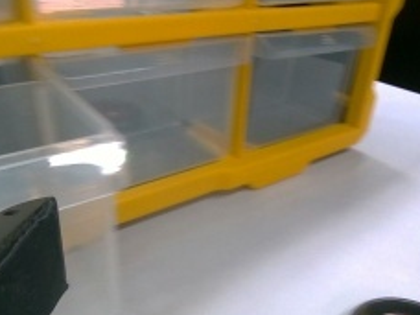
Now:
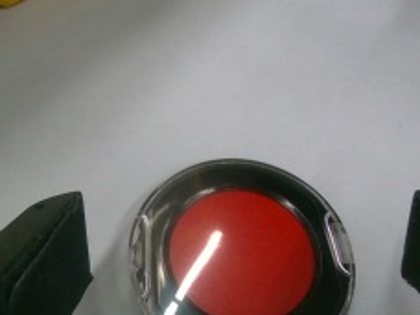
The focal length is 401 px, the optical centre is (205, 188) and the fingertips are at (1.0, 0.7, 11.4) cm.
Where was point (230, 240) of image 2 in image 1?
out of view
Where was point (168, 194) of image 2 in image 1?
[368, 310]
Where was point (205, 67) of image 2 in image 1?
[382, 243]
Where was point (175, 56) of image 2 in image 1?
[361, 233]
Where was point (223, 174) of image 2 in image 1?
[402, 307]
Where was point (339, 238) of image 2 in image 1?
out of view
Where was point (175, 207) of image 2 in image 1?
out of view
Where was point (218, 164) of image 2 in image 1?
[398, 300]
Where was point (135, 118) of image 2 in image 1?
[338, 265]
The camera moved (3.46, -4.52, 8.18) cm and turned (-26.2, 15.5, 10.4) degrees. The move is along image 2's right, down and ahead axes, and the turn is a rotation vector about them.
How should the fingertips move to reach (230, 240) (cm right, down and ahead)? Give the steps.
In image 1: out of view, so can't triangulate
Depth by eye ~ 11.5 cm
Right of the camera = (x - centre x) * depth / focal length = (230 - 205) * 11.5 / 401 = 0.7 cm
Down from the camera = (y - centre y) * depth / focal length = (240 - 188) * 11.5 / 401 = 1.5 cm
From the fingertips = (right, down, depth) - fingertips = (0.7, 1.5, 11.5) - (1.0, 0.7, 11.4) = (-0.3, 0.8, 0.1) cm
Between the fingers? yes
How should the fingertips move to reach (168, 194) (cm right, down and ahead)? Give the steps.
In image 1: (368, 310)
Lens distortion: small
Corrected for the turn = (368, 310) rotated by (26.2, -15.5, -10.4) degrees = (250, 101)
Shift in y = 101 - 194 = -93 px
Pixels from centre = 101 - 188 = -87 px
Depth = (focal length * move down - pixels from centre * move ahead) / shift = (401 * (-4.52) - (-87) * 8.18) / (-93) = (-1812.52 - (-711.66)) / (-93) = -1100.86 / (-93) = 11.8 cm
Right of the camera = (x - centre x) * depth / focal length = (168 - 205) * 11.8 / 401 = -1.1 cm
Down from the camera = (y - centre y) * depth / focal length = (194 - 188) * 11.8 / 401 = 0.2 cm
From the fingertips = (right, down, depth) - fingertips = (-1.1, 0.2, 11.8) - (1.0, 0.7, 11.4) = (-2.1, -0.5, 0.4) cm
Between the fingers? maybe
